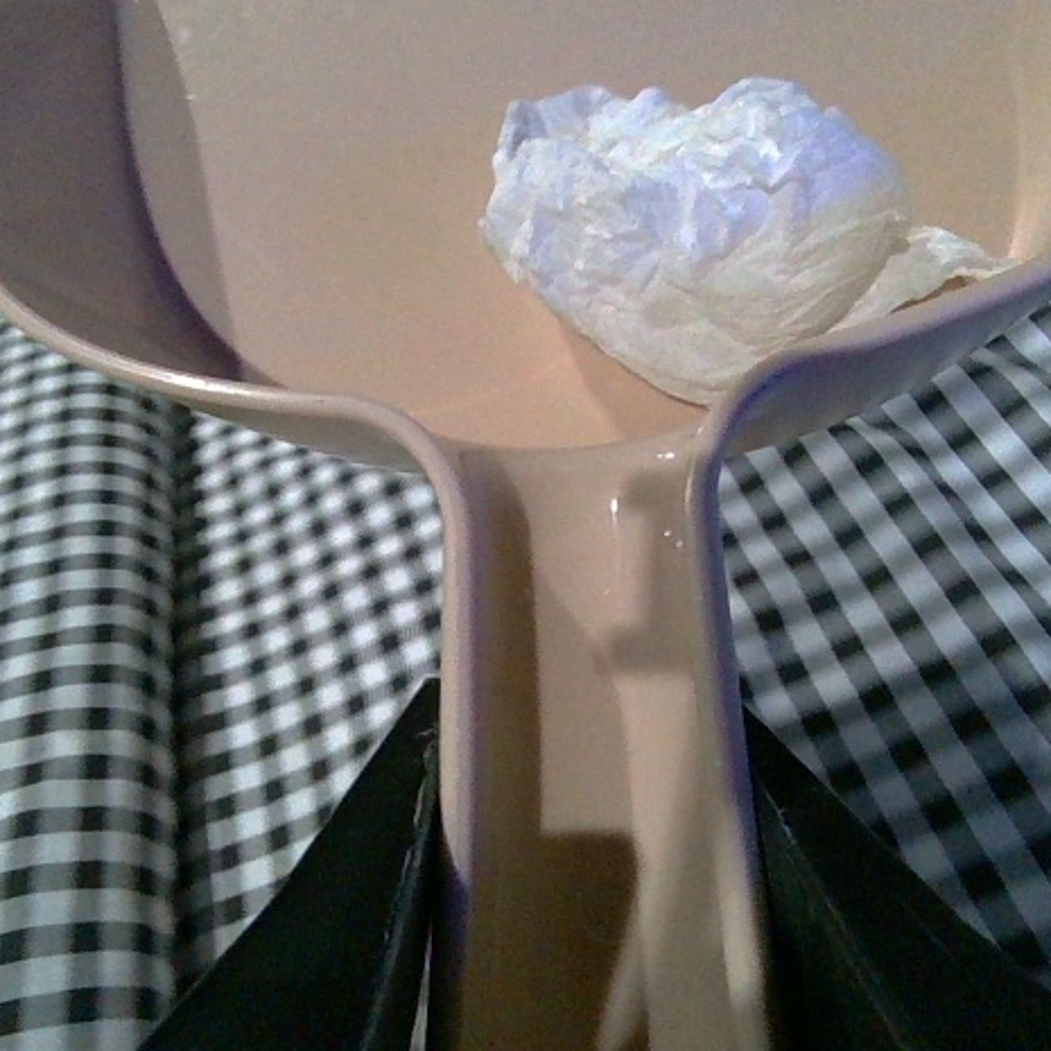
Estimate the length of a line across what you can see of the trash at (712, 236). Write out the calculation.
Actual size ≈ 5.2 cm
Edges: (613, 359), (819, 107)
Size in pixels = √((819 - 613)² + (359 - 107)²) = 325 px
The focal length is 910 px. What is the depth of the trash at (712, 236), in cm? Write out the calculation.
Depth = focal length · actual size / size in pixels = 910 · 5.2 / 325 = 14.6 cm
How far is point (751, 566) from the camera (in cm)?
33.6
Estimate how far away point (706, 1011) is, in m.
0.077
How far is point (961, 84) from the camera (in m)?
0.173
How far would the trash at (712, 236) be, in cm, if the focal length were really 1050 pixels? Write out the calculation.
Depth = focal length · actual size / size in pixels = 1050 · 5.2 / 325 = 16.8 cm
